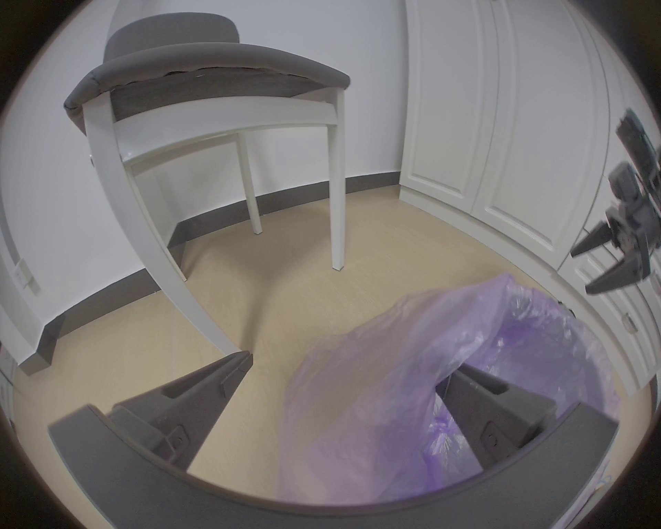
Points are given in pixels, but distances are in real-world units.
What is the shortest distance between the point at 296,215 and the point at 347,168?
396 mm

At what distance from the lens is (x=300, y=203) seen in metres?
0.847

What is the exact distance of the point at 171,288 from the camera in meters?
0.151

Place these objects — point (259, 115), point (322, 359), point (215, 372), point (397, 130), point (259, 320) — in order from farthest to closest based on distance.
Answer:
1. point (397, 130)
2. point (259, 320)
3. point (322, 359)
4. point (259, 115)
5. point (215, 372)

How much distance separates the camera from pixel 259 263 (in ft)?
1.727

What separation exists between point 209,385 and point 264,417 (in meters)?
0.274

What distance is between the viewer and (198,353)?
0.306 meters

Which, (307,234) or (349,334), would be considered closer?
(349,334)

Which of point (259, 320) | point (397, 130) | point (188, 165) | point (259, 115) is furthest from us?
point (397, 130)

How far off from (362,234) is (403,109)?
34.87 inches

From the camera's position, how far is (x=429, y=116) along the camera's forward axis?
0.537 m

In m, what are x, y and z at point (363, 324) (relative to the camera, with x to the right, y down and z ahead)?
(0.073, 0.125, 0.363)

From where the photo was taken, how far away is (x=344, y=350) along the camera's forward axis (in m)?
0.303

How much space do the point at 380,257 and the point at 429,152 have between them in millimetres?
546

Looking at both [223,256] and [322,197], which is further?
[322,197]

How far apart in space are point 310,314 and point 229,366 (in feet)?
1.060

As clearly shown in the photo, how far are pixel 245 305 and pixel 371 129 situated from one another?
3.306 ft

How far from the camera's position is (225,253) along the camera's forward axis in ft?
1.871

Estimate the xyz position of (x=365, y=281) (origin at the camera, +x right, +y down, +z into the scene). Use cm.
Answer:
(9.4, 4.1, 45.9)

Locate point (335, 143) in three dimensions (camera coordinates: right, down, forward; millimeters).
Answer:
(13, -227, 290)

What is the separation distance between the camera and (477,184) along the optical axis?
51.0 centimetres

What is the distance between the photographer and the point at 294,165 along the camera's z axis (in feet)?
2.409

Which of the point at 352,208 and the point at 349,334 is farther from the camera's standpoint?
the point at 352,208
